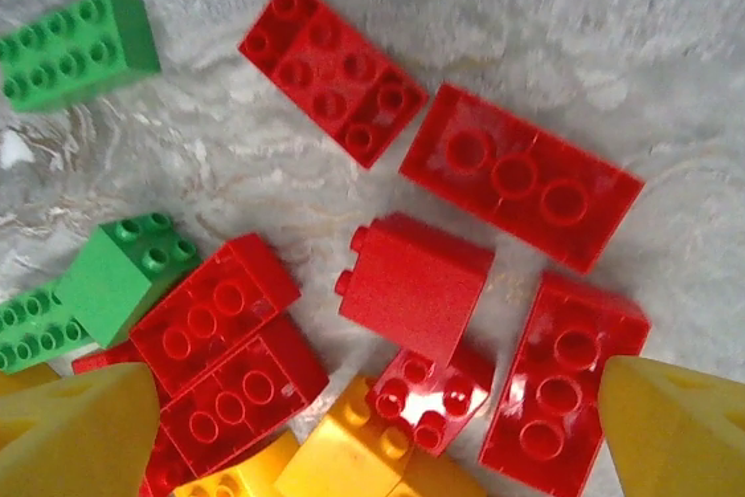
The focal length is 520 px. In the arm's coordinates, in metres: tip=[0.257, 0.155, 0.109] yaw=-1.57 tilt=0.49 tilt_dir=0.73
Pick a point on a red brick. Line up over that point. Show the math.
Red brick: pixel (413, 284)
Spot straight below the gripper: (450, 292)
Error right in the image ≈ -0.011 m
Error up in the image ≈ 0.002 m
Image right, in the arm's axes = (cos(yaw), sin(yaw)) = (cos(-1.57), sin(-1.57)) = (0.001, -1.000)
Image up, in the arm's axes = (-sin(yaw), cos(yaw)) = (1.000, 0.001)
Move = error right × image right + error up × image up = -0.011 × (0.001, -1.000) + 0.002 × (1.000, 0.001) = (0.002, 0.011) m
Target = tip + move = (0.257, 0.155) + (0.002, 0.011) = (0.259, 0.166) m
Length of the move = √(0.002² + 0.011²) = 0.011 m
Lined up already (within 0.02 m)? 0.011 < 0.02, so yes
